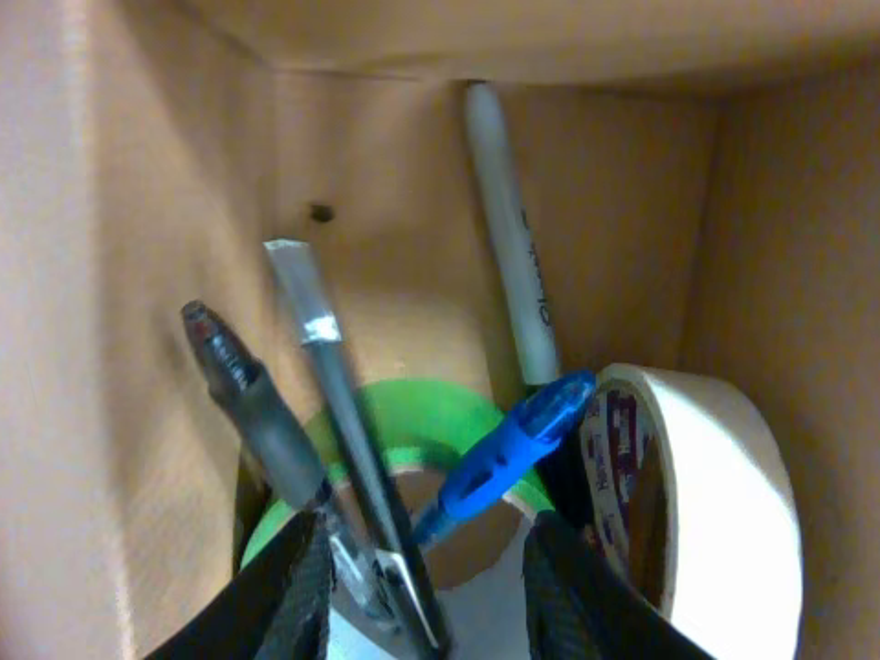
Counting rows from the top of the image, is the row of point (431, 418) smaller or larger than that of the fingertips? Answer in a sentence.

The row number is smaller for point (431, 418).

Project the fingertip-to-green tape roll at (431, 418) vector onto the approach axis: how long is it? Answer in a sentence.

The approach depth from the fingertips to the green tape roll at (431, 418) is about 6.7 cm.

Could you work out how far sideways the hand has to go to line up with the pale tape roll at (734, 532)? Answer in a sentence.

The left/right displacement of the pale tape roll at (734, 532) relative to the tool tip is 5.7 cm right.

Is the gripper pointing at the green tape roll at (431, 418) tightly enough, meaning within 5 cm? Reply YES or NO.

YES

